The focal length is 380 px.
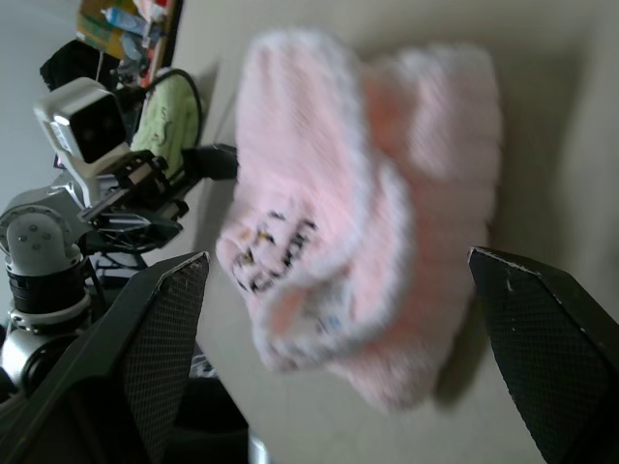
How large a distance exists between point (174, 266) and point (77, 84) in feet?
0.818

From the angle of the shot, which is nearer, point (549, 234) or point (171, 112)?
point (549, 234)

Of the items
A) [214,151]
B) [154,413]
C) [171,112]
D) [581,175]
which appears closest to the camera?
[154,413]

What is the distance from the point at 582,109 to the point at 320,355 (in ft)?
0.351

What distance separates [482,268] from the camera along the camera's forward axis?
0.308ft

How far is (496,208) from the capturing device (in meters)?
0.123

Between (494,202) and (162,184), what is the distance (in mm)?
248

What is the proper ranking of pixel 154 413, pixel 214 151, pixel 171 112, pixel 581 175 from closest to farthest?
pixel 154 413 < pixel 581 175 < pixel 214 151 < pixel 171 112

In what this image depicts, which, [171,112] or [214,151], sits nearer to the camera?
[214,151]

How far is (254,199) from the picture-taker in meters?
0.223

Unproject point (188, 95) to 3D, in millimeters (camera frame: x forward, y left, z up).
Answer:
(424, 130, 151)

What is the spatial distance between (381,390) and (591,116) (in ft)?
0.341

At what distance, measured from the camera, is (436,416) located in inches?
5.25

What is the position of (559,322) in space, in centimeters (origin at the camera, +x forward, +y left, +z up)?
(6.6, -4.4, -1.6)

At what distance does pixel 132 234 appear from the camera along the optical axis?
10.08 inches

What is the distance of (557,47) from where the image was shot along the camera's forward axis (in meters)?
0.117

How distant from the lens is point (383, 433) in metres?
0.158

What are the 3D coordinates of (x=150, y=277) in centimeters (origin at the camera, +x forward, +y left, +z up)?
(7.6, 3.1, -1.0)

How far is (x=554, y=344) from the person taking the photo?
0.067 metres

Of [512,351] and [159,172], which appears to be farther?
[159,172]

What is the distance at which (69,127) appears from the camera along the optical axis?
0.827 feet

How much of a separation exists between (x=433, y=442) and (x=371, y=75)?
12.6cm

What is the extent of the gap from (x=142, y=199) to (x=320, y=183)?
0.180 m
